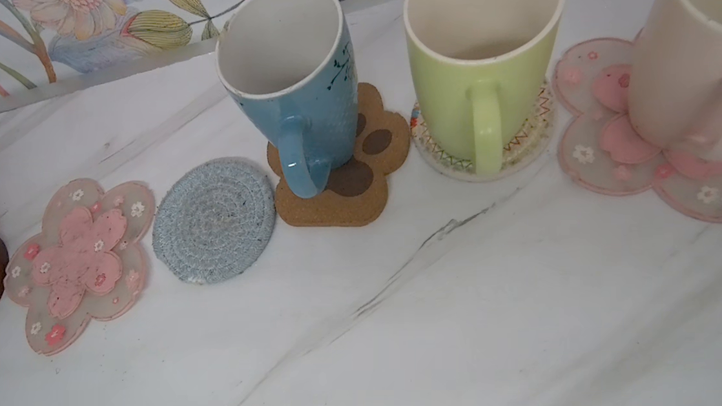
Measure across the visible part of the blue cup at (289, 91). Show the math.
Real size: about 7.1 cm
Opposite edges: (249, 118), (352, 52)
Size in pixels = sqrt((352 - 249)^2 + (118 - 52)^2) = 122 px
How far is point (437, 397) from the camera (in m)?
0.273
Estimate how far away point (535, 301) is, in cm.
27.7
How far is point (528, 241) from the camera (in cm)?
29.0
